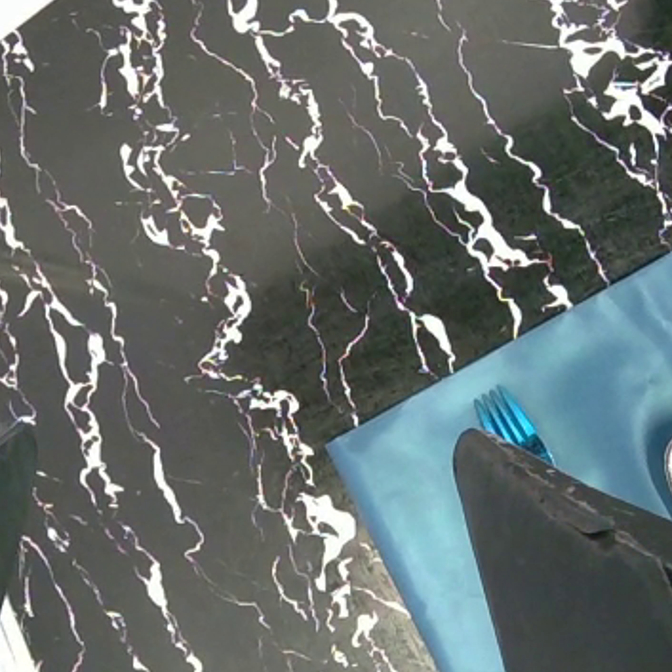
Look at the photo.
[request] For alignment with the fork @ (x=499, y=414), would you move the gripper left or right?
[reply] Right
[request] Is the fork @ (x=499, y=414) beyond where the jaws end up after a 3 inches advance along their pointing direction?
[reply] Yes
